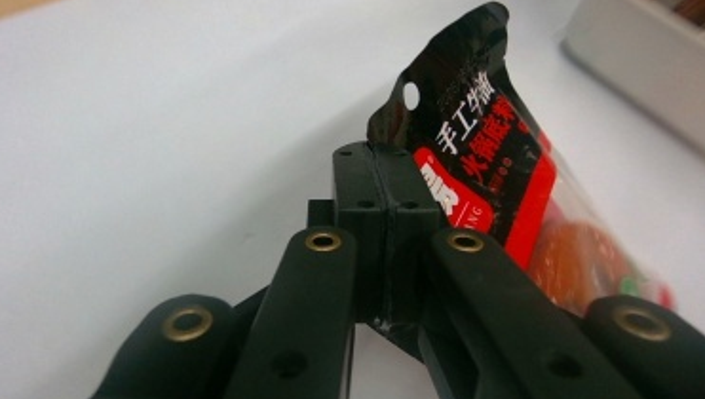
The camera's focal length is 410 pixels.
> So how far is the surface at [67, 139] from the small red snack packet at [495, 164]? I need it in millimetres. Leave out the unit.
166
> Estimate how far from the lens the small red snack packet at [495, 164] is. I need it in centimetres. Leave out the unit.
13.4
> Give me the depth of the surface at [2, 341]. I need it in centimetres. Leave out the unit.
12.5
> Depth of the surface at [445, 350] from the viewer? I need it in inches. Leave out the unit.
3.1
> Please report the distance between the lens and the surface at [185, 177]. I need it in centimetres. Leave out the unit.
16.7
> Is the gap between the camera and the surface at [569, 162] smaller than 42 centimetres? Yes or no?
Yes.
